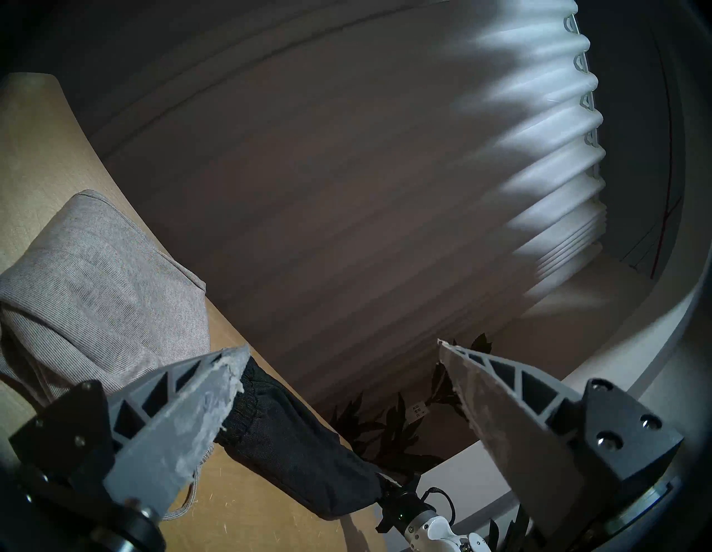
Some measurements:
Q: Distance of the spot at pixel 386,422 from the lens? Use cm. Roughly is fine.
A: ~134 cm
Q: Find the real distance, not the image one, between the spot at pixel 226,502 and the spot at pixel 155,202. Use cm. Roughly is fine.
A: ~91 cm
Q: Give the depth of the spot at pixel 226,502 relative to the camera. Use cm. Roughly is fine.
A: ~27 cm
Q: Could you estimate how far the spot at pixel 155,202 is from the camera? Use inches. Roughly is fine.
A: ~33 in
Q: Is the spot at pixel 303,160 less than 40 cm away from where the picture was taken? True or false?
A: false
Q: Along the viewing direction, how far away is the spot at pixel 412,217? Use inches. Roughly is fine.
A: ~46 in
